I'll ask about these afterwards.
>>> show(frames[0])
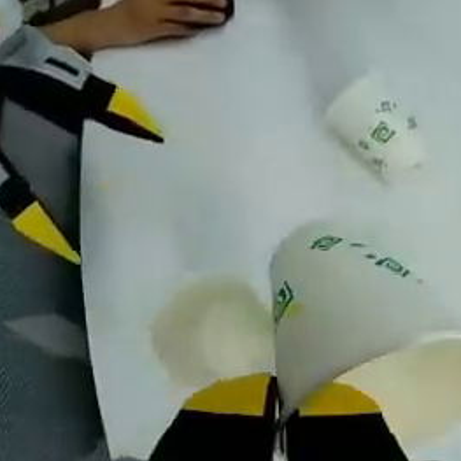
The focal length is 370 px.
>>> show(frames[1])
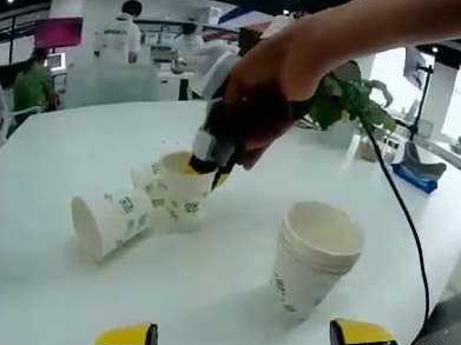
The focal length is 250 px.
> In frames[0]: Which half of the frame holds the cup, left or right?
Right
